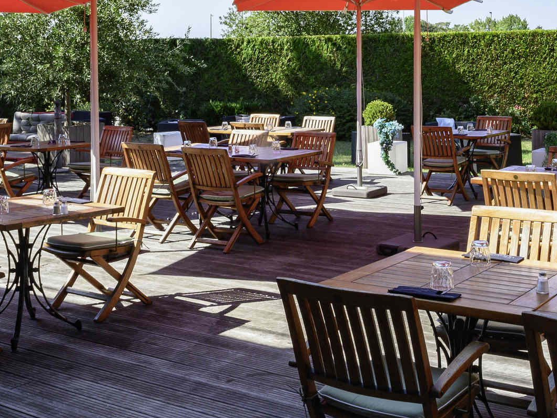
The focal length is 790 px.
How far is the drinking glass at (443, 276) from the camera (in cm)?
337.9
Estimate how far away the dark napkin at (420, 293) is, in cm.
327.0
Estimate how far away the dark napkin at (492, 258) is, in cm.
398.4
